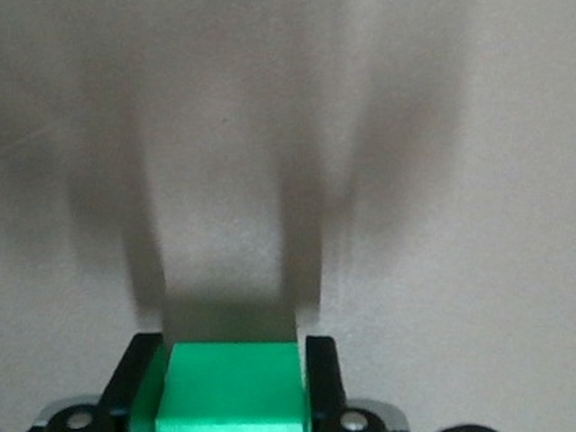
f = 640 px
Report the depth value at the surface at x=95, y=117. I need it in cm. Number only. 14.5
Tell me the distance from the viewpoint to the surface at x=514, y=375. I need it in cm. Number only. 17.0
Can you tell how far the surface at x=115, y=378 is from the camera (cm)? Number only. 14.0
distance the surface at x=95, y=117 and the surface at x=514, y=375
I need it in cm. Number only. 12.5
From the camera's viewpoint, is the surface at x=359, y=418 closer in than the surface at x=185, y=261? yes
